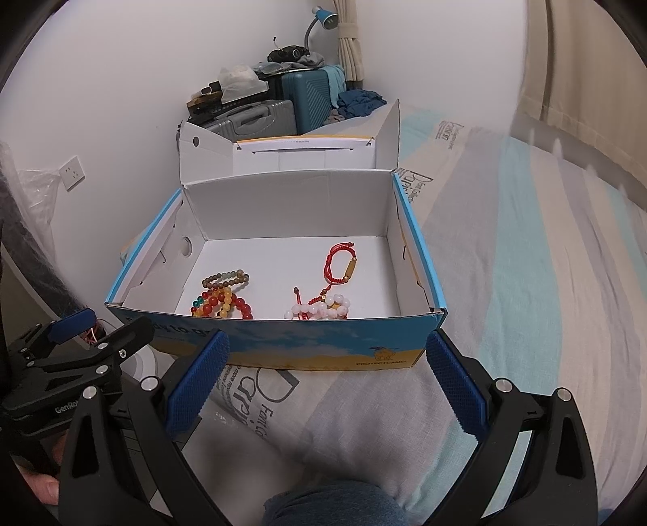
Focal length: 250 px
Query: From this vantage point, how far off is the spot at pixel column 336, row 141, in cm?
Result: From the viewpoint of this photo, the spot at pixel column 336, row 141 is 52.9 centimetres away.
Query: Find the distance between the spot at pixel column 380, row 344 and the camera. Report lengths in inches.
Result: From the viewpoint of this photo, the spot at pixel column 380, row 344 is 8.1 inches away.
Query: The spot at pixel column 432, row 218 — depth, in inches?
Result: The camera sees the spot at pixel column 432, row 218 at a depth of 17.6 inches.
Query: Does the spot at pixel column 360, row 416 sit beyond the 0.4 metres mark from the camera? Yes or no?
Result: No.
